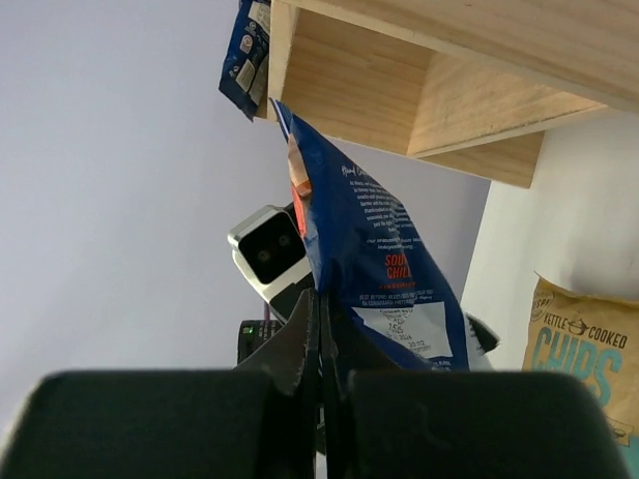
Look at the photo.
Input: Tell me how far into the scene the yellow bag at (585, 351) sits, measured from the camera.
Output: Roughly 39.4 cm
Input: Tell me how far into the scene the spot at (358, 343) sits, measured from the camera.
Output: Roughly 9.3 cm
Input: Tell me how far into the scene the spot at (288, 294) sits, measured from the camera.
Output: Roughly 28.1 cm
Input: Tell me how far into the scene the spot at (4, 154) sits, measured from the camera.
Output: Roughly 69.4 cm
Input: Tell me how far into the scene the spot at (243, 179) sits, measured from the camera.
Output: Roughly 74.5 cm
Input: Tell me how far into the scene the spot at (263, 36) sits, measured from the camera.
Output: Roughly 46.4 cm
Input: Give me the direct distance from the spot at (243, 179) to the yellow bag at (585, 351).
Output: Roughly 57.8 cm
